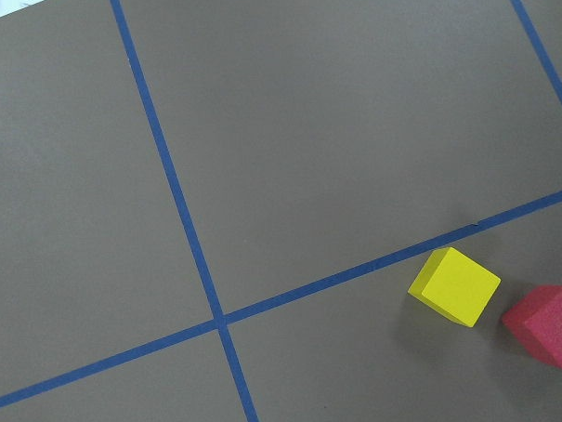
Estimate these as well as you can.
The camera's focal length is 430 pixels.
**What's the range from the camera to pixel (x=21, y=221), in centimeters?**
Maybe 45.2 centimeters.

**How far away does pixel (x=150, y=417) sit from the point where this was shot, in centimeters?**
Depth: 41.7 centimeters.

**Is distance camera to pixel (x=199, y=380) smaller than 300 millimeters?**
no

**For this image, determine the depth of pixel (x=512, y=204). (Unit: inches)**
Around 16.8 inches.

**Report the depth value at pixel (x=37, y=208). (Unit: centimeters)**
Around 45.3 centimeters.

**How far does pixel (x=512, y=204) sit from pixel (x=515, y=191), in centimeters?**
Estimated: 1.3 centimeters.

